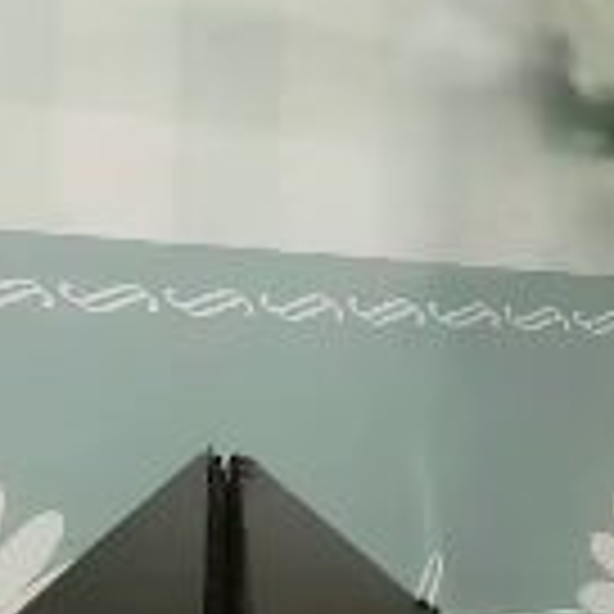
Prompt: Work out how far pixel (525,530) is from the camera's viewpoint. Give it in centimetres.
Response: 41.5 cm

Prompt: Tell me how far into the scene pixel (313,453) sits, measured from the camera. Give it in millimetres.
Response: 370 mm

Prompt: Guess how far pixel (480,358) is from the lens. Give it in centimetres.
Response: 40.7 cm

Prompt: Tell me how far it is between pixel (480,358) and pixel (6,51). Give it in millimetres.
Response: 201 mm

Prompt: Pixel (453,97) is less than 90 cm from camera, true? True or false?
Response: True

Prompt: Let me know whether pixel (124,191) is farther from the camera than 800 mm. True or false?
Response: False

